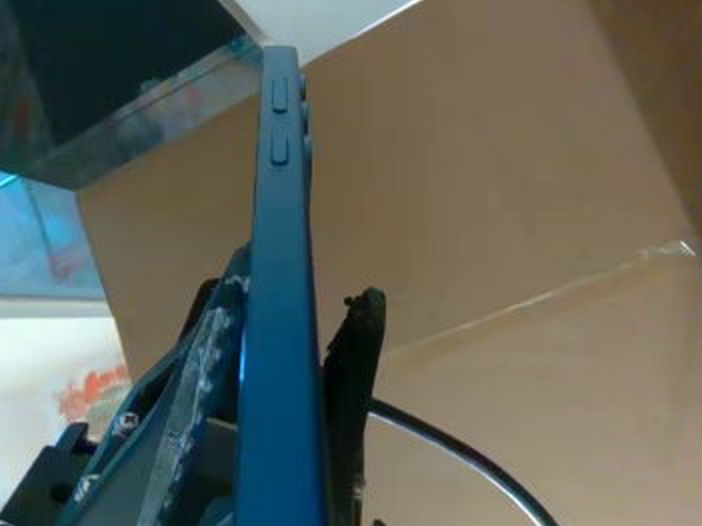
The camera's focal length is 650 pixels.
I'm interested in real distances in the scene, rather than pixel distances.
The point at (453, 369) and the point at (119, 217) are 21 inches apart.
Looking through the camera, the point at (119, 217) is about 37 inches away.
Looking through the camera, the point at (581, 289) is about 31 inches away.
A string stretched from the point at (199, 161) to the point at (613, 363) would measure 24 inches.
The distance from the camera to the point at (613, 363) is 31 inches.
The estimated depth of the point at (521, 113) from the camera is 32 inches.
The scene depth at the point at (113, 251) is 38 inches.
